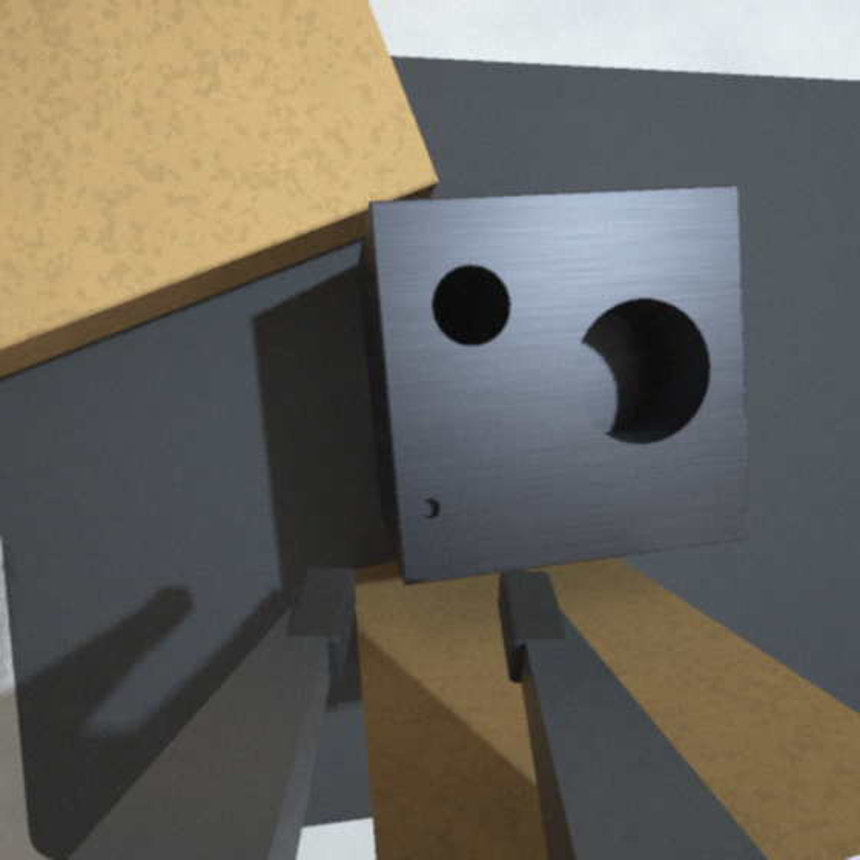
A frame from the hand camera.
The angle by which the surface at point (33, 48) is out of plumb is 90 deg.
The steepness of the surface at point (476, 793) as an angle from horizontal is 90 deg.
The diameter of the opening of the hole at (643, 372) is 3 cm.
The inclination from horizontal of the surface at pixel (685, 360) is 90 deg.
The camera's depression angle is 80 deg.
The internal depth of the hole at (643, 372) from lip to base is 3 cm.
